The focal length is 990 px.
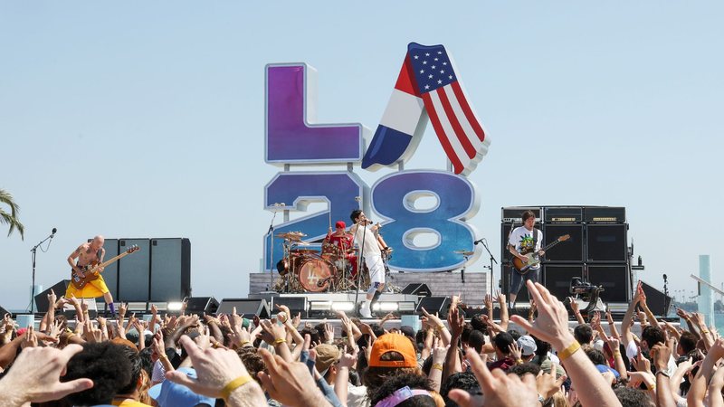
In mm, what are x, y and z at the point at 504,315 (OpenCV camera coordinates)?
(1217, 954, 8414)

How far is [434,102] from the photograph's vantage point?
25.8 metres

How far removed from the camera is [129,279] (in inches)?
823

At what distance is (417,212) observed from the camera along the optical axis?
83.7 ft

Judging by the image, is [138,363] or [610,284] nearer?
[138,363]

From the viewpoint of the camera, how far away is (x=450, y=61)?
2602cm

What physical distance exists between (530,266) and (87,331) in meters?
10.9

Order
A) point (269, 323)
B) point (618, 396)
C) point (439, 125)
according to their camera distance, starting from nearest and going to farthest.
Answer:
point (618, 396) → point (269, 323) → point (439, 125)

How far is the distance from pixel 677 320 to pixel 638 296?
881 centimetres

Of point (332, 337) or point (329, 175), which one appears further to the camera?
point (329, 175)

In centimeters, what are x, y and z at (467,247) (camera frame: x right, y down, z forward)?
(265, 110, 2473)

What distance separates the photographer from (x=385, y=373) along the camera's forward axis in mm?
4602

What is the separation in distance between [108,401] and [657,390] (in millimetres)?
2180

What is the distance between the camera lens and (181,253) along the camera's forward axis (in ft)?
67.6

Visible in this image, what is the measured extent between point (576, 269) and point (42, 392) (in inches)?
714

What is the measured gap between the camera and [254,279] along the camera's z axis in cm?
2461

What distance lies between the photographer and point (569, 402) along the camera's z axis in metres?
5.03

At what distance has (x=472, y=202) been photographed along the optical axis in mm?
25094

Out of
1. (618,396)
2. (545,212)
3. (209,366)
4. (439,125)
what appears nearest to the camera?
(209,366)

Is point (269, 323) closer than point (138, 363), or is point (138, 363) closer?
point (138, 363)

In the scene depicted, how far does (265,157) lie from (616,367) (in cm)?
2074

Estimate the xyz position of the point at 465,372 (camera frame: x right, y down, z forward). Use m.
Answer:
(0.48, 0.78, 4.55)

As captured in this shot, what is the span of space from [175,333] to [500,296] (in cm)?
272
